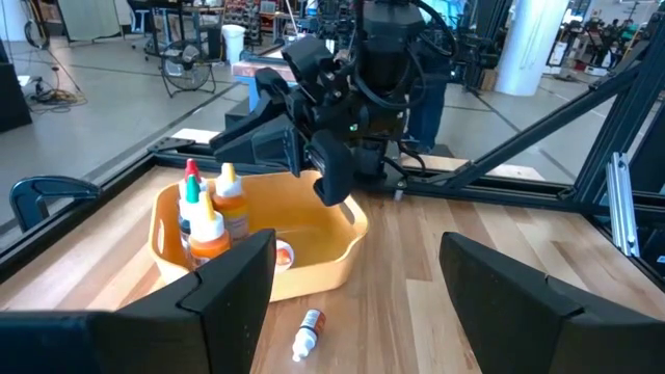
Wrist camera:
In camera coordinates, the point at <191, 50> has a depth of 168.7 in.
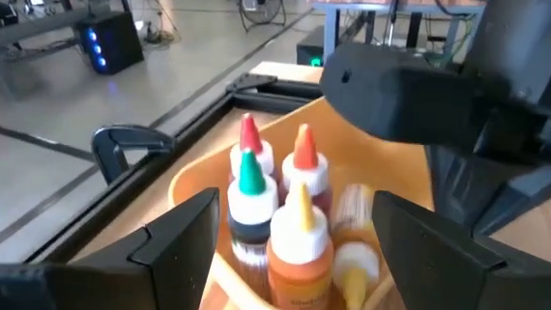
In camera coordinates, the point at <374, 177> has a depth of 12.1 in.
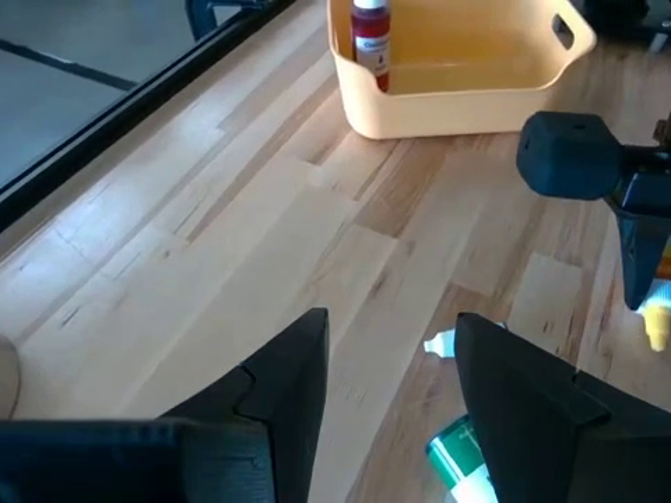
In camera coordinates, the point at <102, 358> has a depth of 11.0 in.
